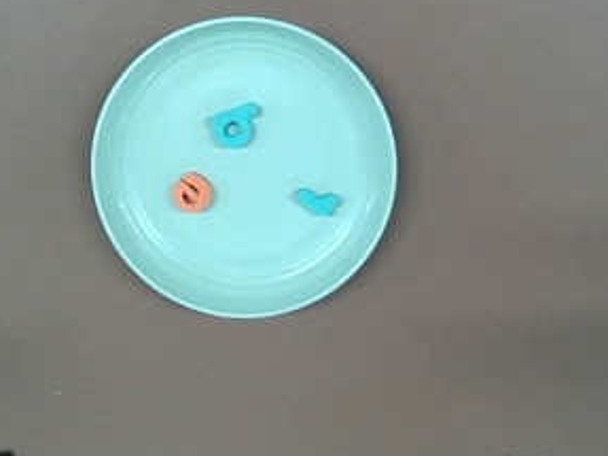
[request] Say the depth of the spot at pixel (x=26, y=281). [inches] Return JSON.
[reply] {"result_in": 22.8}
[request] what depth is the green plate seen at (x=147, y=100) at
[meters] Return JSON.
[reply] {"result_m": 0.539}
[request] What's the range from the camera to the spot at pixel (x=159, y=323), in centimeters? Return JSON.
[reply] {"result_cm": 58.4}
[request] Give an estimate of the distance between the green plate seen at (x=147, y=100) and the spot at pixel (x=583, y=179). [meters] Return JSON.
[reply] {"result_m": 0.299}
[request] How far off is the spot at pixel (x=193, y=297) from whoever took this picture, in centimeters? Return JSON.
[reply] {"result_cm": 56.3}
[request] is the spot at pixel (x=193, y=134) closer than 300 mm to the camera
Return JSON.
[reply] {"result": false}
